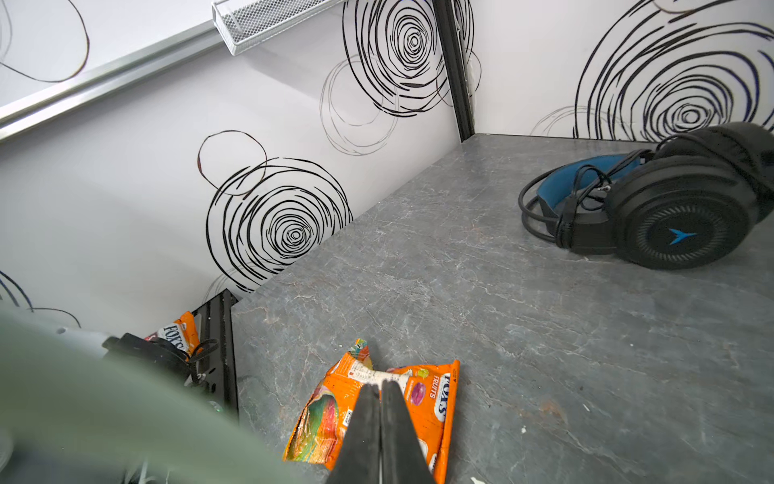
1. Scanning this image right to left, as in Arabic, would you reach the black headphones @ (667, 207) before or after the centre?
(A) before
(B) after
A
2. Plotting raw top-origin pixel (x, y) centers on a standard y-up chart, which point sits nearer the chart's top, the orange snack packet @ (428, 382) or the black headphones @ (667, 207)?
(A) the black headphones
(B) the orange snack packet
B
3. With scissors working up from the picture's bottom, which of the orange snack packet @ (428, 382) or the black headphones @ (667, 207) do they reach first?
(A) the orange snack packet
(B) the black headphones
A
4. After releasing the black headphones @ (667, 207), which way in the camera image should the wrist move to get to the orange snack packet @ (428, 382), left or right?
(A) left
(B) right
A
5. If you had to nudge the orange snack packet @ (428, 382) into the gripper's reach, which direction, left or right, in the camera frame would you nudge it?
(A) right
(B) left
B
